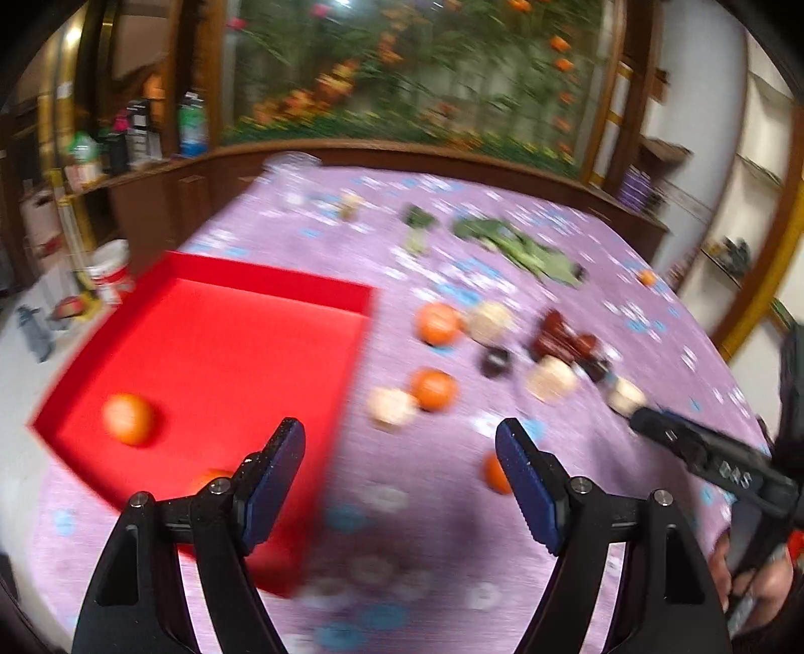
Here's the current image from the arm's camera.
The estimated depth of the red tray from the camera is 8.8 in.
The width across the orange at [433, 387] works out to 1.2 in.
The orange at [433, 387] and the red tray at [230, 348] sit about 6.4 in from each other.
